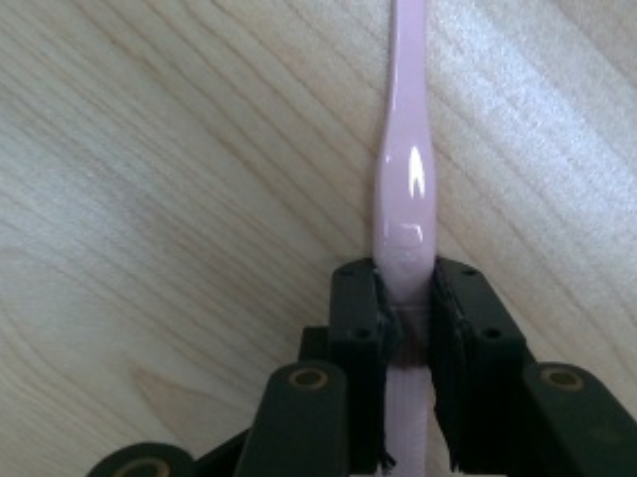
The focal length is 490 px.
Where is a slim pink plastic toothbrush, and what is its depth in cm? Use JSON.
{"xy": [403, 193], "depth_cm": 8.8}
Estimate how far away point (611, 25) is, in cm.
9.4
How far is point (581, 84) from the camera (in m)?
0.097
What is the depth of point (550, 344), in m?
0.111
